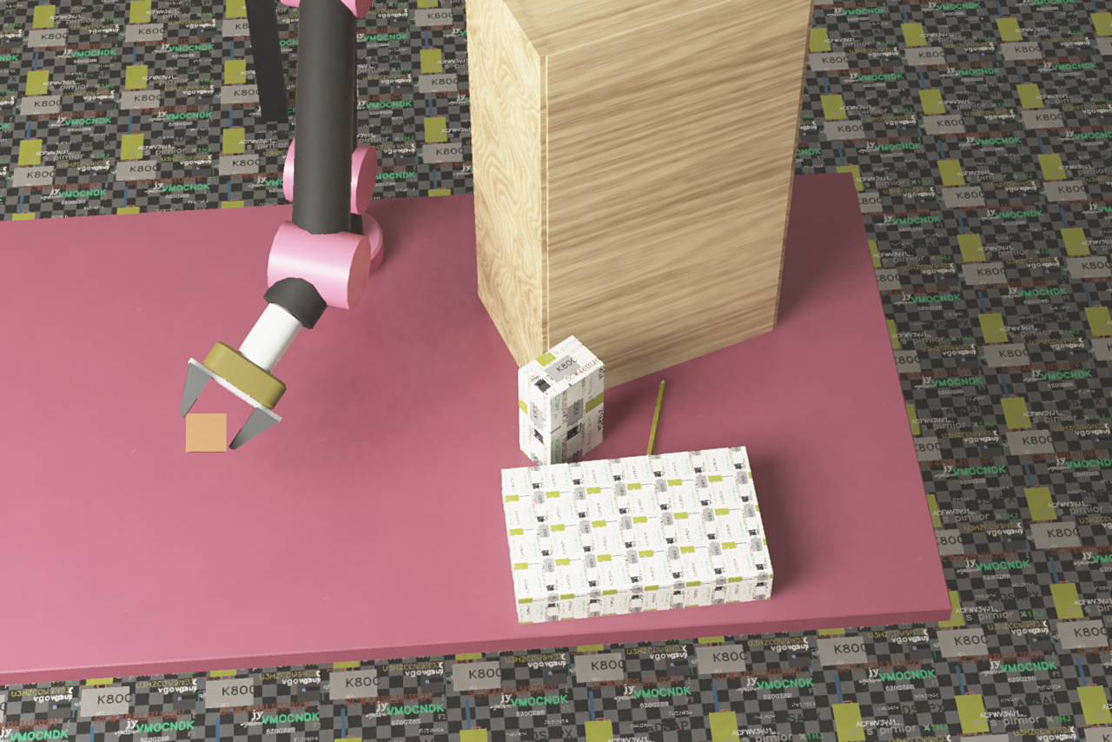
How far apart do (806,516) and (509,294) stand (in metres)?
0.472

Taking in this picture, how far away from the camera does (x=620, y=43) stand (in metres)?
2.399

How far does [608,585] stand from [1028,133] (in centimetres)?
210.9

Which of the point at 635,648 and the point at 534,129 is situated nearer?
the point at 534,129

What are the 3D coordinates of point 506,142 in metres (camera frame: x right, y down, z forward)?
(-0.059, -0.270, 2.597)

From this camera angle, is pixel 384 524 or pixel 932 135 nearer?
pixel 384 524

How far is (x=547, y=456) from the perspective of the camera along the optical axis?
274.0 centimetres

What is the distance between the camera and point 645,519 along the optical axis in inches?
104.80

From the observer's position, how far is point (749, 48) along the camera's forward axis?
8.181 feet

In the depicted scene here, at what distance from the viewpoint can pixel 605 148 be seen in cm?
251.4

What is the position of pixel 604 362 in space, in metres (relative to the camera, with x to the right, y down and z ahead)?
(0.062, -0.011, 2.817)

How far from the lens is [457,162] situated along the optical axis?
4.325m

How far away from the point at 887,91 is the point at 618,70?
83.59 inches

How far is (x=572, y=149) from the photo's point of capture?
8.175 feet

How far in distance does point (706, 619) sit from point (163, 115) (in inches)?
85.71

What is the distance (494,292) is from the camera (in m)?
2.877

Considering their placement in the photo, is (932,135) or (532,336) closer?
(532,336)

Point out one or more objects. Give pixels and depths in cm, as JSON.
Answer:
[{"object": "box", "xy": [561, 404], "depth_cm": 267.2}]
